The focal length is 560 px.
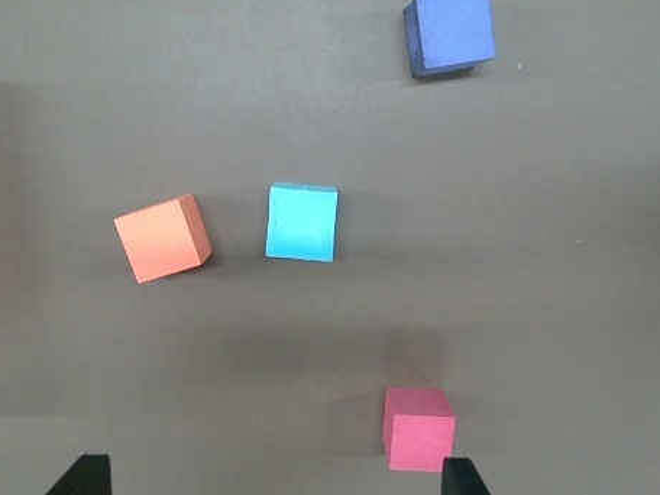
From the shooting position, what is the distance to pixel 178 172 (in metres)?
0.530

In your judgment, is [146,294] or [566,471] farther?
[566,471]

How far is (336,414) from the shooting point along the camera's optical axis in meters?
0.585

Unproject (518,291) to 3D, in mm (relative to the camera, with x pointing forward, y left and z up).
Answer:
(565, -189, -44)

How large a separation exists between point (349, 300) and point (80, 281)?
268 mm

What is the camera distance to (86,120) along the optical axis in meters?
0.518

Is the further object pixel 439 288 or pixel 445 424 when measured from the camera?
pixel 439 288

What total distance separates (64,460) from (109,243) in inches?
9.70

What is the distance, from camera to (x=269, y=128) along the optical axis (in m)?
0.525

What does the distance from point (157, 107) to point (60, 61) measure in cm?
9.6

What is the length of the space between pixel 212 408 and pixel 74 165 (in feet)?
0.915

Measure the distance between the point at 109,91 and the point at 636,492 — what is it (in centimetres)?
68.8

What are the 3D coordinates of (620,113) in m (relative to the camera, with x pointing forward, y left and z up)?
(0.534, -0.272, 0.126)

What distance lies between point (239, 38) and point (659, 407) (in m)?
0.567

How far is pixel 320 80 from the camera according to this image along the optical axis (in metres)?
0.518

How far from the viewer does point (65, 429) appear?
1.897 ft

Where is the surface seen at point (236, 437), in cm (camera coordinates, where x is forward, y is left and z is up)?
(58.6, 9.9, -20.1)

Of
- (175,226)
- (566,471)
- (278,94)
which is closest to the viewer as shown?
(175,226)

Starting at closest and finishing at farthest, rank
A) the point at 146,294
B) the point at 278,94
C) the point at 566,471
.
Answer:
the point at 278,94, the point at 146,294, the point at 566,471

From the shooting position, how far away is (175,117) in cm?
52.0

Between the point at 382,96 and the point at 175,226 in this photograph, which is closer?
the point at 175,226

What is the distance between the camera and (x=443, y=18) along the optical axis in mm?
456

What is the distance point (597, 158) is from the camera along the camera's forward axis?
54.1cm
